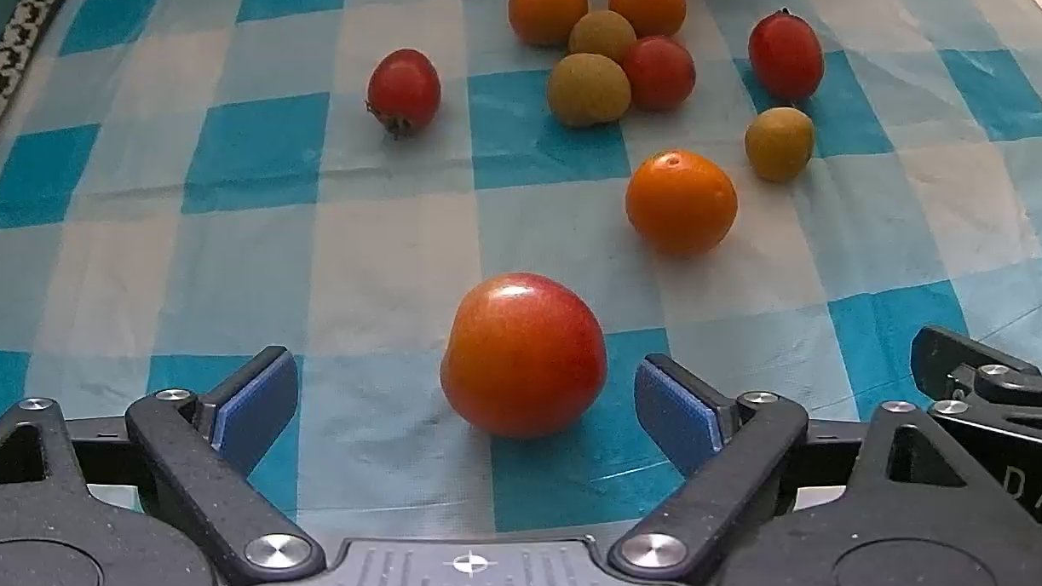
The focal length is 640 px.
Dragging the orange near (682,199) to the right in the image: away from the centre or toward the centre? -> away from the centre
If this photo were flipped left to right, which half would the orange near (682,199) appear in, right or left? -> left
